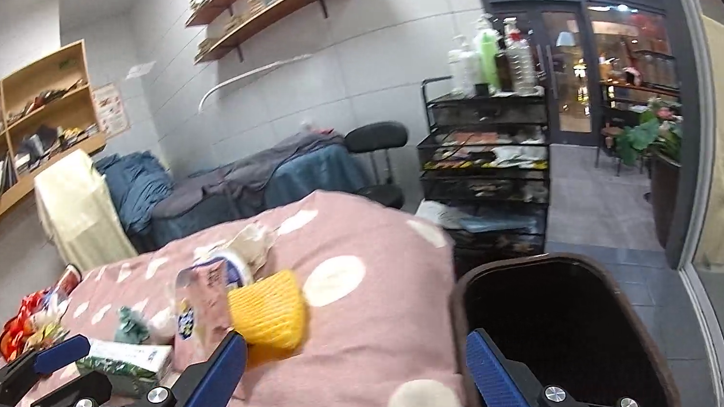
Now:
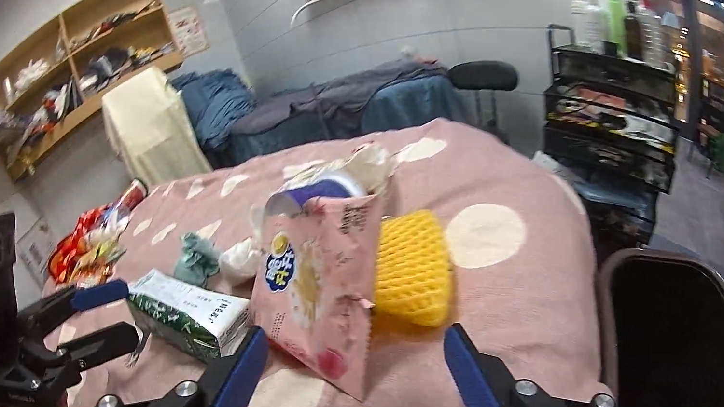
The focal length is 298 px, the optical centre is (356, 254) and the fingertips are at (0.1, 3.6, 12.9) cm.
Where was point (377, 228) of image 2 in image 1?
[250, 288]
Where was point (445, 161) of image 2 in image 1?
[312, 228]
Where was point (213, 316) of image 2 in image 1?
[149, 359]
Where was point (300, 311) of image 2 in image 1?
[200, 347]
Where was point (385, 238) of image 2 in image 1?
[255, 294]
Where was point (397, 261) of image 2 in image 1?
[262, 308]
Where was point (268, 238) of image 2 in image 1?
[178, 304]
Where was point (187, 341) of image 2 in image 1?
[134, 383]
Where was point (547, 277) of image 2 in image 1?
[378, 301]
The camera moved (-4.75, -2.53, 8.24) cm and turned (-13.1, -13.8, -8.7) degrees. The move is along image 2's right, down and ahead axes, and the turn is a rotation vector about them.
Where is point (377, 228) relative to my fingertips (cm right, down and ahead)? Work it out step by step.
Match in image 1: (250, 288)
Lens distortion: too large to triangulate
Depth ≈ 15.4 cm
Right of the camera = (x − centre x) × depth ÷ focal length = (377 − 356) × 15.4 ÷ 298 = 1.1 cm
Down from the camera = (y − centre y) × depth ÷ focal length = (228 − 254) × 15.4 ÷ 298 = -1.3 cm
Offset = (right, down, depth) − fingertips = (1.1, -1.3, 15.4) − (0.1, 3.6, 12.9) = (1.0, -4.9, 2.5) cm
Would closing now pinch that exact spot? no
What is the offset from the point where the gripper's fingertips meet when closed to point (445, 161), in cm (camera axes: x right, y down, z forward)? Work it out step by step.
Match in image 1: (312, 228)
Lens distortion: too large to triangulate
Depth ≈ 30.1 cm
Right of the camera ≈ 9.6 cm
Down from the camera ≈ -10.1 cm
Offset = (right, down, depth) − fingertips = (9.6, -10.1, 30.1) − (0.1, 3.6, 12.9) = (9.5, -13.7, 17.2) cm
Would closing now pinch that exact spot? no
